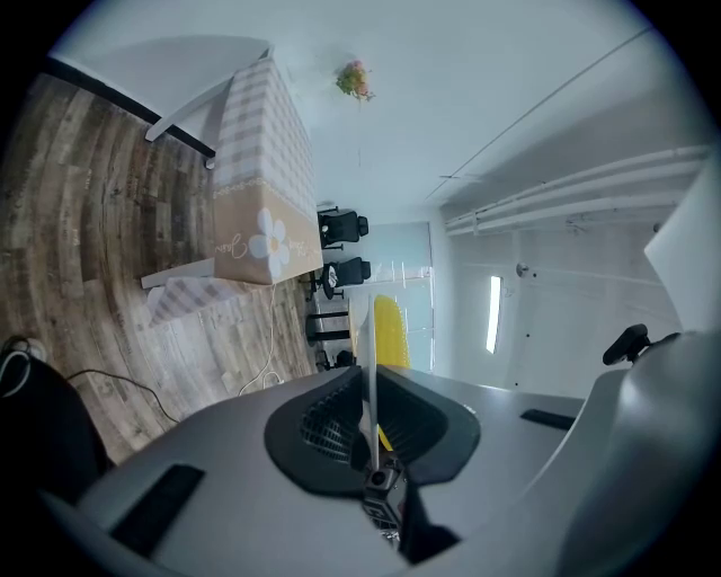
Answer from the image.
Query: Could you check if the strip lamp is closer to the camera than 4 m?
Result: Yes
Query: At what distance from the camera does the point at column 323, row 335 appear (metres)?
Result: Close to 2.80 m.
